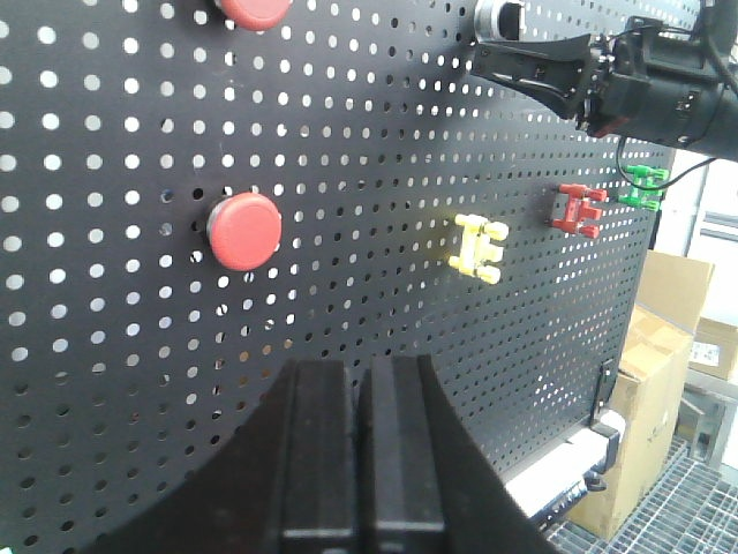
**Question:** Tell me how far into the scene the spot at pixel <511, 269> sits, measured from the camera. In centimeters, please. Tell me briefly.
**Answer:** The depth is 51.0 cm.

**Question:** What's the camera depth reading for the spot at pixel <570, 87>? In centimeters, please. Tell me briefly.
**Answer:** 34.7 cm, roughly.

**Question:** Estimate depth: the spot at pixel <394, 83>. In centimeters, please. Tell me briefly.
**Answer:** The camera is 34.6 cm from the spot at pixel <394, 83>.

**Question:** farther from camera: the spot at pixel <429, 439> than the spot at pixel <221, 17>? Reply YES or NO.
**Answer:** NO

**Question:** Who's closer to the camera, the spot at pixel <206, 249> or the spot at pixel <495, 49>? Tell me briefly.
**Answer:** I'd say the spot at pixel <206, 249>.

